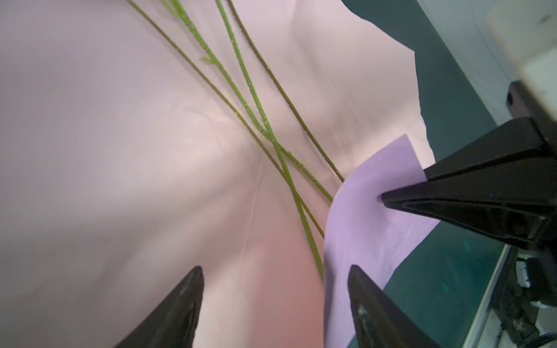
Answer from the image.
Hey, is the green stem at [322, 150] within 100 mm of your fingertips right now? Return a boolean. false
